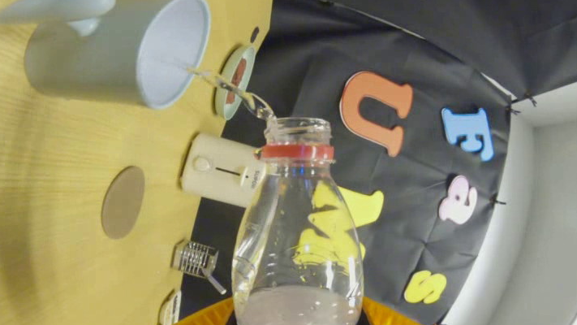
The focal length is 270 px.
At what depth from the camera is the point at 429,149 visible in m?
1.01

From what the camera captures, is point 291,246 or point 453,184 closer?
point 291,246

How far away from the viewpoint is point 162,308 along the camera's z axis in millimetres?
489

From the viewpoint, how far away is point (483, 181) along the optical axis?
1098 millimetres

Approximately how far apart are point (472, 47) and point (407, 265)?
1.17m

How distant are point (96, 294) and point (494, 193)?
1.62m

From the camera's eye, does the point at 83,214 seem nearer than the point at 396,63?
Yes

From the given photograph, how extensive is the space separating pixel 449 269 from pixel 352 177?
0.80 meters

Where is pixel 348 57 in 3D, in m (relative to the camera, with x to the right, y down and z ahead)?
(0.219, -0.462, 0.920)

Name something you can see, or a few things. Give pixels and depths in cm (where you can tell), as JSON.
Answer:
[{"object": "table", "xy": [15, 218]}, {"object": "grey cup", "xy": [112, 51], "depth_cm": 7.8}, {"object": "coaster", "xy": [122, 201], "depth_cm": 27.0}, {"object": "plastic bottle", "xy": [297, 275], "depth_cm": 9.0}]

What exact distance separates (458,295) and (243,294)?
5.190ft

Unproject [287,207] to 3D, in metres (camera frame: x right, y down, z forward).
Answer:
(0.000, 0.019, 0.099)

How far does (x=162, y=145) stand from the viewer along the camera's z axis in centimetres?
35.6

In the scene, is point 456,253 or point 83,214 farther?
point 456,253

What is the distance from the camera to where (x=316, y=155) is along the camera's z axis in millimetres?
102

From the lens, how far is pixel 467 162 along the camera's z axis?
1069mm

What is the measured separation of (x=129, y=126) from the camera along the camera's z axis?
0.25m

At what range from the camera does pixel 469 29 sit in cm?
77.1
